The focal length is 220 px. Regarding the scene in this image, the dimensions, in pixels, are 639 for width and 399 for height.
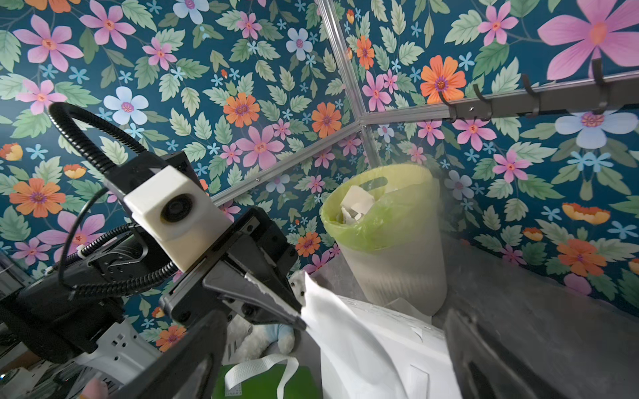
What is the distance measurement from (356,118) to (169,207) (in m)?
0.79

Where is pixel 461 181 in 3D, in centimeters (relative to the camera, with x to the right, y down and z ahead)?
(35.6, -3.2, 60.6)

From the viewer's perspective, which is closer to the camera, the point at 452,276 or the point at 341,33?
the point at 452,276

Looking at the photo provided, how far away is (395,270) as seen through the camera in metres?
0.46

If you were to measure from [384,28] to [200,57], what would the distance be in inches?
19.97

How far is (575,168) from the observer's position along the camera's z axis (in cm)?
38.6

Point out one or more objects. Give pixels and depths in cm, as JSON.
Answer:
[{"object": "sheet", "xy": [349, 342], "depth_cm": 12.6}, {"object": "yellow-green liner", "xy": [387, 223], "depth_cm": 40.0}]

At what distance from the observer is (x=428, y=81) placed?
0.55 meters

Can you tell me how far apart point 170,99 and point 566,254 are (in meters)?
1.00

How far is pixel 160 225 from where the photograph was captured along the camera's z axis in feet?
0.44

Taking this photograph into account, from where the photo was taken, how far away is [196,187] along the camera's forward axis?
145 millimetres

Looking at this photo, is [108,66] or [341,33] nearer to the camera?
[108,66]

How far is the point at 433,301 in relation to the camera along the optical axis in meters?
0.52

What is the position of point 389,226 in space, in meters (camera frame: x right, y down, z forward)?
(0.107, 0.053, 0.401)

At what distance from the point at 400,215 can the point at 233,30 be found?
673 millimetres

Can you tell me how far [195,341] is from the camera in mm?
81

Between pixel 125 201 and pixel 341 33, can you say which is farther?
pixel 341 33

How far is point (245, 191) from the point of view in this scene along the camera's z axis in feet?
2.35
